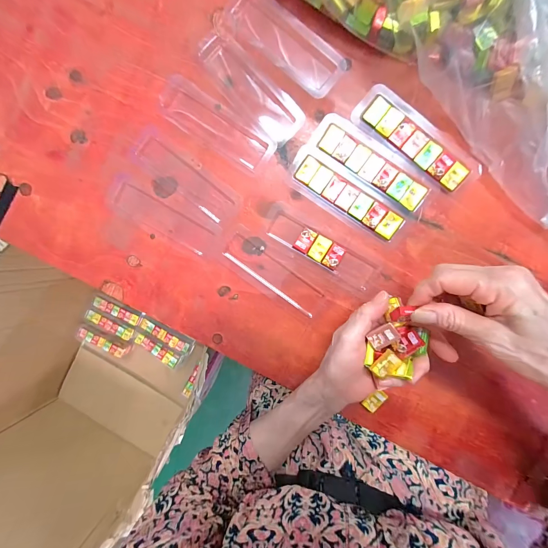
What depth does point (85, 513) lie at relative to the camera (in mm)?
572

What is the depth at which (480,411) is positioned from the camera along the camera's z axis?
0.953 feet

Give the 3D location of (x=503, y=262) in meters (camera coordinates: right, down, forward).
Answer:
(0.238, -0.012, 0.279)

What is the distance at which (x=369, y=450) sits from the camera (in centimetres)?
29.0

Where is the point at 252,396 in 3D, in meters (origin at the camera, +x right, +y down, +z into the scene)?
(-0.031, 0.177, 0.391)

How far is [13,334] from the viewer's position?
0.54m

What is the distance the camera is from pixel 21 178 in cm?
32.8

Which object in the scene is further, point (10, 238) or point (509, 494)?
point (10, 238)

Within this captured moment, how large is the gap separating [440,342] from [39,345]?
0.78m

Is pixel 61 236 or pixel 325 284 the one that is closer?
pixel 325 284

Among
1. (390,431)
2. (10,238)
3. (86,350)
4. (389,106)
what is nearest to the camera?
(389,106)

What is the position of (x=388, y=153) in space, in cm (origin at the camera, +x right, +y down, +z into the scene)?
(11.8, -12.3, 27.6)

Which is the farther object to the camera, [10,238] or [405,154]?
[10,238]

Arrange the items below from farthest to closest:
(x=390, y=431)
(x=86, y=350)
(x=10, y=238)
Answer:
1. (x=86, y=350)
2. (x=10, y=238)
3. (x=390, y=431)

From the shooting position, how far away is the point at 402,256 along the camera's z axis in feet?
0.94

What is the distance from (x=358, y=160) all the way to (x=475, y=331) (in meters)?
0.19

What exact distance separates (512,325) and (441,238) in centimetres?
13.0

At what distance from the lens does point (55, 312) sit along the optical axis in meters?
0.60

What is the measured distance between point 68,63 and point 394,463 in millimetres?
578

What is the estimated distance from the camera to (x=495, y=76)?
25.0cm

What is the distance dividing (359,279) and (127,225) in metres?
0.28

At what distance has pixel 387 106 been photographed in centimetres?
27.1

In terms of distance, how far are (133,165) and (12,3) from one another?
24.4 centimetres
